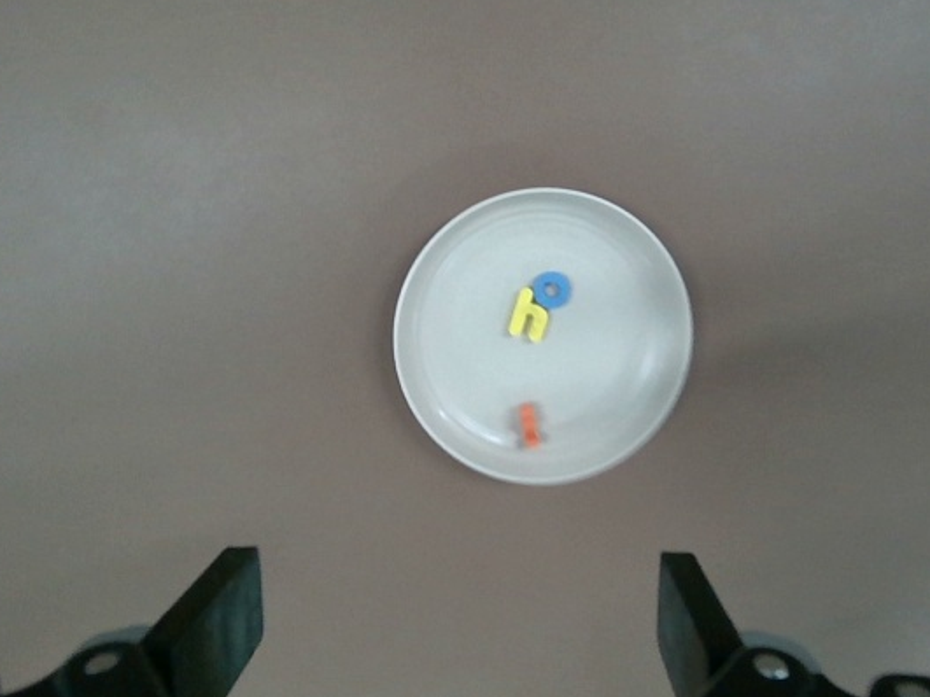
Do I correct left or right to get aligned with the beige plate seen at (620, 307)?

It's right for the beige plate seen at (620, 307).

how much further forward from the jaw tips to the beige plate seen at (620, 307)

Approximately 30.8 cm.

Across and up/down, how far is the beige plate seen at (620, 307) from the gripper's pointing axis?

You'd move 8.9 cm right and 3.3 cm up.

